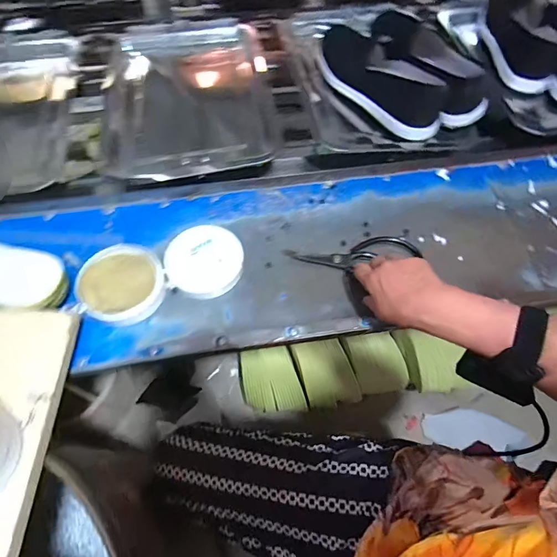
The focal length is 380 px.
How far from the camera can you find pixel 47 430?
1.281ft

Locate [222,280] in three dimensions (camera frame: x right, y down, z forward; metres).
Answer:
(-0.075, 0.003, 0.507)

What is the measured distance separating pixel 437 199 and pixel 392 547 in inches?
17.99

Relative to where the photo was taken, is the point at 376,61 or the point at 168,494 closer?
the point at 168,494

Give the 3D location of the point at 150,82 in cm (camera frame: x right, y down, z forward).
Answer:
(-22.5, -34.5, 66.5)

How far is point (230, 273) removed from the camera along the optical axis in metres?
0.508

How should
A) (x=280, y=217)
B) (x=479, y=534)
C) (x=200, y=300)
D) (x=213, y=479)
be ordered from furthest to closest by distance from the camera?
(x=280, y=217) → (x=200, y=300) → (x=213, y=479) → (x=479, y=534)

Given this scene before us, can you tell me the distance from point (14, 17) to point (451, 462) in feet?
3.575

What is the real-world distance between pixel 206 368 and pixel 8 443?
66.0cm

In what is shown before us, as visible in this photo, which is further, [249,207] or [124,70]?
[124,70]

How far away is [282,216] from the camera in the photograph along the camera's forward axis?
0.566 m

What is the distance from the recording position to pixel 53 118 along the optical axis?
0.592 m

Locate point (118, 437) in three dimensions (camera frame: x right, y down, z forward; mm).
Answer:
(-400, 397, 943)

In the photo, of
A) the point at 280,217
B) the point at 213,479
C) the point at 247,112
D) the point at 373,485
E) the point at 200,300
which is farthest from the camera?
the point at 247,112

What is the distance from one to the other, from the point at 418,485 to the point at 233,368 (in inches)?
28.73

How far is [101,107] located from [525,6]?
2.516 ft

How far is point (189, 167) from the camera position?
0.569m

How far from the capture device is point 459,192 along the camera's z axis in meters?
0.588

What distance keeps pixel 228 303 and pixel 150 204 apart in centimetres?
20.8

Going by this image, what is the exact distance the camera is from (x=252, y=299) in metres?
0.502

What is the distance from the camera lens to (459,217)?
1.833 ft

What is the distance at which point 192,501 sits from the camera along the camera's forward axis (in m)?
0.462

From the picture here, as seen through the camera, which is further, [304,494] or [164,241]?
[164,241]
